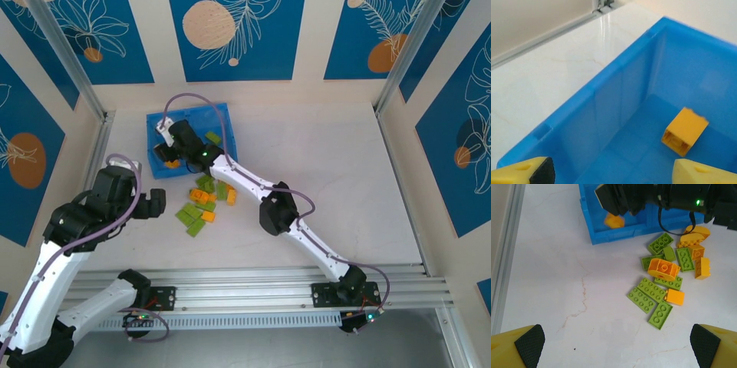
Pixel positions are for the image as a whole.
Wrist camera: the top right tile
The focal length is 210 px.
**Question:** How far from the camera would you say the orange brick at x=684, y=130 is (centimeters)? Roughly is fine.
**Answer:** 22 cm.

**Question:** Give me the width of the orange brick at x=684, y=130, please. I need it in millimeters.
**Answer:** 32 mm.

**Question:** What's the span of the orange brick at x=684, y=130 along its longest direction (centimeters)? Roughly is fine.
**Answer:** 5 cm.

